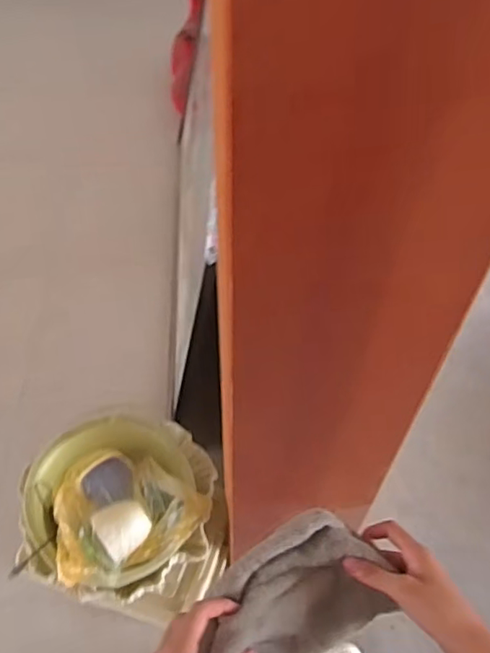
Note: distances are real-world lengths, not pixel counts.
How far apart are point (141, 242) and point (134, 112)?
49.4 centimetres

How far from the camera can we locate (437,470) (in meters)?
1.663

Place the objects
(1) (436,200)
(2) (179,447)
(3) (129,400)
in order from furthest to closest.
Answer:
1. (3) (129,400)
2. (2) (179,447)
3. (1) (436,200)

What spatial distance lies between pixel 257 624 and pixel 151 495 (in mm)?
696

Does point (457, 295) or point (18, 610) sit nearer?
point (457, 295)

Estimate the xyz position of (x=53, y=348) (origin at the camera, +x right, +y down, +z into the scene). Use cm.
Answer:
(-61.4, 7.4, 182.1)

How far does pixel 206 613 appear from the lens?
44.7 centimetres

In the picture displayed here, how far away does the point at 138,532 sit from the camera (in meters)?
1.072

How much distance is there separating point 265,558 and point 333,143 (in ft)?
1.204

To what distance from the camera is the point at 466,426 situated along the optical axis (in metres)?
1.738

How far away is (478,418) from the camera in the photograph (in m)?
1.759

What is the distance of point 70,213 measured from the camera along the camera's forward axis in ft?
6.476

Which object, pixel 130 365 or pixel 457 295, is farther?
pixel 130 365

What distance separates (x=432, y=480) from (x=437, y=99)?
1.378 m

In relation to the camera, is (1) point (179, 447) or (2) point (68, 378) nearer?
(1) point (179, 447)

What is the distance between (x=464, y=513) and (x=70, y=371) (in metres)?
1.255

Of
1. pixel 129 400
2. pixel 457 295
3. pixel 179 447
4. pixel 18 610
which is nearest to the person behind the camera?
pixel 457 295

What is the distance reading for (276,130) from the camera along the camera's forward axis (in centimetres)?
47.2

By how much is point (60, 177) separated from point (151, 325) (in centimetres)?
58.9

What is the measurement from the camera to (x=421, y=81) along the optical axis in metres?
0.461

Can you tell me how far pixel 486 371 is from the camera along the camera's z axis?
5.950 ft

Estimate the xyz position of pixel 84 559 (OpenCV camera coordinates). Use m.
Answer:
(-0.299, 0.433, 1.024)

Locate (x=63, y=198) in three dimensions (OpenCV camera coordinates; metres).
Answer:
(-0.611, -0.428, 1.968)
